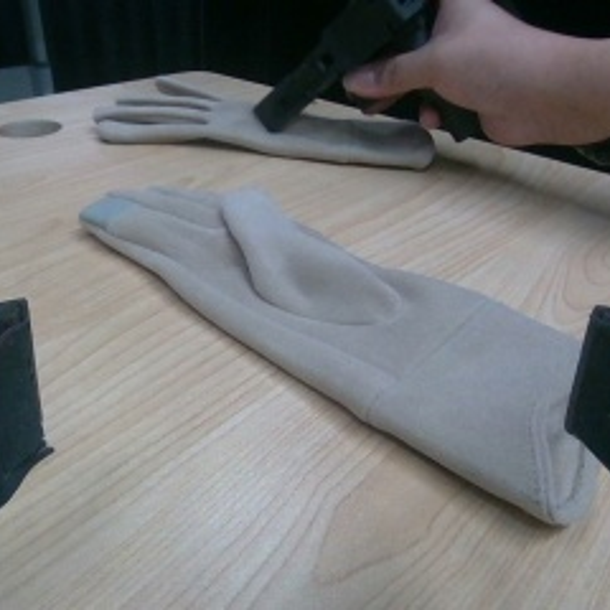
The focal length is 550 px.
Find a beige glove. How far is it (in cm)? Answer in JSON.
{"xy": [179, 118], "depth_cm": 40.8}
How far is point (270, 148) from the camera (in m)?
0.39
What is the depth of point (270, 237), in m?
0.24
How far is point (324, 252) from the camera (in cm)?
23.8
